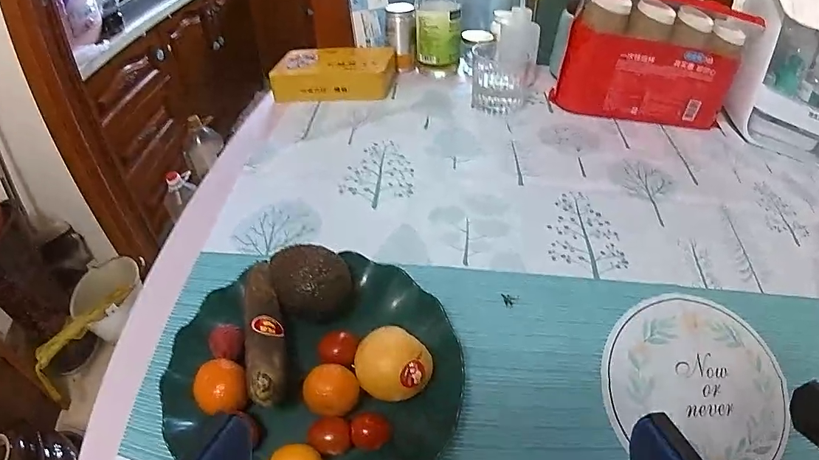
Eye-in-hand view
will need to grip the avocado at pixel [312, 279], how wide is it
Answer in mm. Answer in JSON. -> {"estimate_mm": 62}
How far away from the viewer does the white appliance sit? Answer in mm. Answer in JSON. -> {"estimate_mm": 519}
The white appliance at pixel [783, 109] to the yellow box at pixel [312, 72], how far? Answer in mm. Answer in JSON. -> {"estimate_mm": 739}
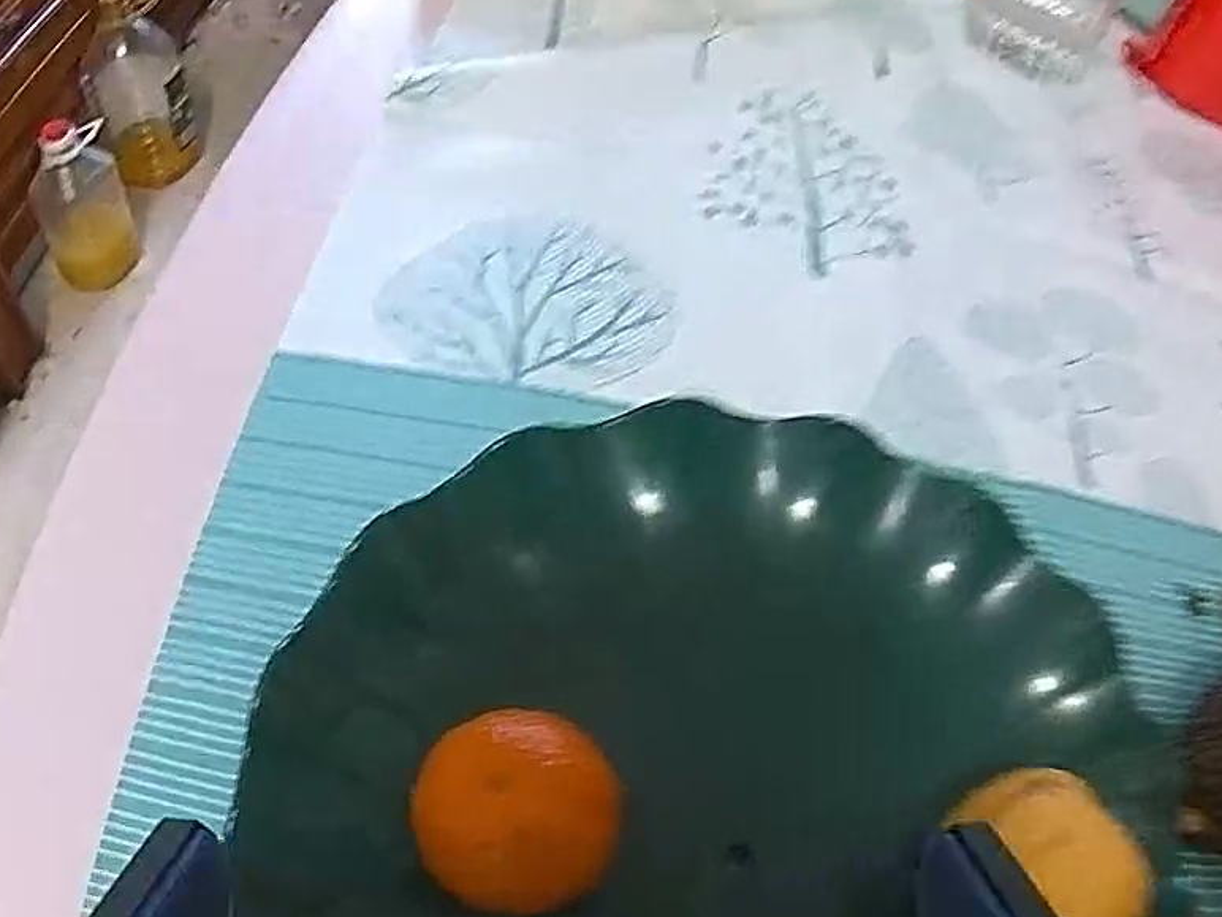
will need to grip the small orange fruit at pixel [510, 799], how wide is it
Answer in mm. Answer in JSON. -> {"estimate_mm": 45}
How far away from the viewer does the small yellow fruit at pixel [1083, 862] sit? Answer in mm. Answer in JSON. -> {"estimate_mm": 184}
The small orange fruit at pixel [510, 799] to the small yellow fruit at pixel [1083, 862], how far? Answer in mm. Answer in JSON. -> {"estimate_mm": 126}
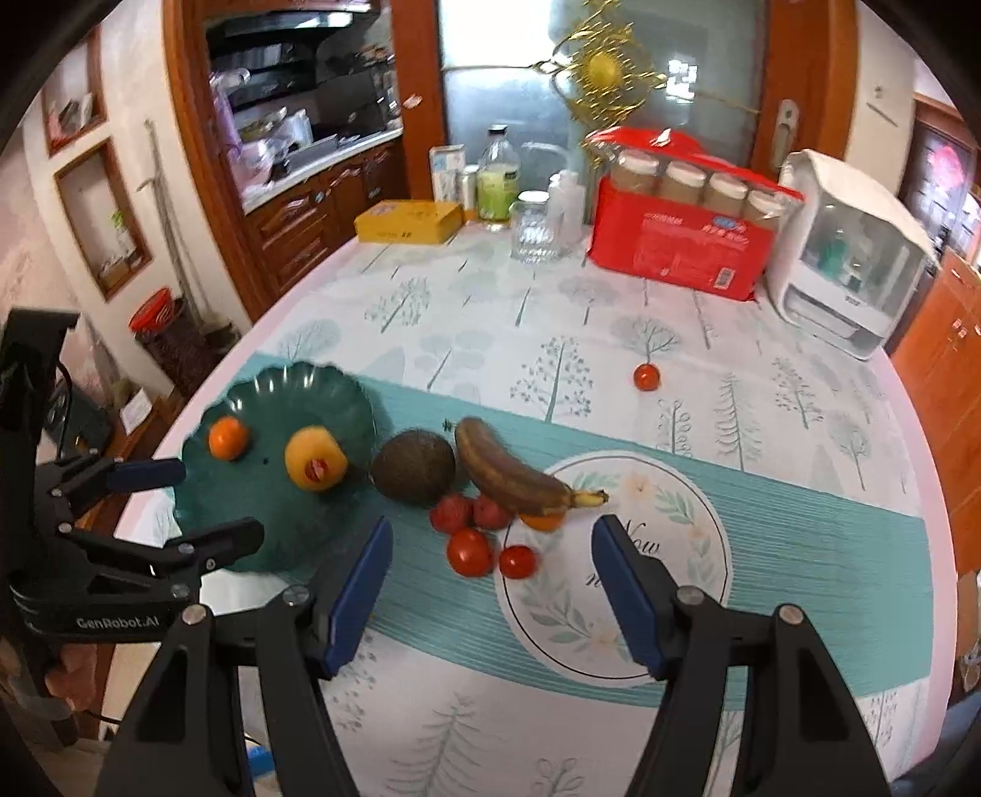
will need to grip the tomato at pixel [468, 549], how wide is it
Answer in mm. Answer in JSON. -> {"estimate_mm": 33}
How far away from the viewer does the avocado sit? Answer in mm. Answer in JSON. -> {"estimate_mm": 269}
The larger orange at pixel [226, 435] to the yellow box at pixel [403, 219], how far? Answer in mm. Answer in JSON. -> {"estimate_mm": 469}
